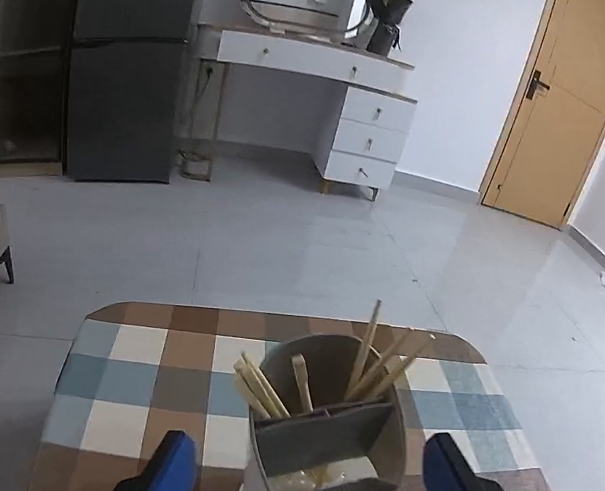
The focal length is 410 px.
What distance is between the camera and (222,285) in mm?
1209

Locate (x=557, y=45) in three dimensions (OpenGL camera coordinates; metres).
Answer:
(1.615, 1.428, -2.121)

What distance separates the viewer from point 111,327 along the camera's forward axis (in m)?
0.481

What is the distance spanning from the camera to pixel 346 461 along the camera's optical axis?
0.286m

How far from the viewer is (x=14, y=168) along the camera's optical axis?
1.623 metres

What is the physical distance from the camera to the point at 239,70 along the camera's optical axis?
2.071m

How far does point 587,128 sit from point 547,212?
0.755 metres

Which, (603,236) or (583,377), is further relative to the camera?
(603,236)

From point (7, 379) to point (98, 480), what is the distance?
64.7cm

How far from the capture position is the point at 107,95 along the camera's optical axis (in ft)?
4.935

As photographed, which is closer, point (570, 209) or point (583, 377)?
point (583, 377)

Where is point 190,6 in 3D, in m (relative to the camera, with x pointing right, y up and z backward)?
(-0.424, 0.964, -1.391)

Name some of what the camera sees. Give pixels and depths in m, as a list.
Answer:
- checked tablecloth (147, 391): 0.408 m
- grey divided holder (325, 452): 0.270 m

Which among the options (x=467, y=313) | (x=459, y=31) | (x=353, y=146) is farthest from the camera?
(x=459, y=31)

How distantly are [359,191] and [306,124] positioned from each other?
49.1cm

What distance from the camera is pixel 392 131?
1.879m

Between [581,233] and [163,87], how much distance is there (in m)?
3.009

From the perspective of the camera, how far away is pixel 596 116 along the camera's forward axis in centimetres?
240.3
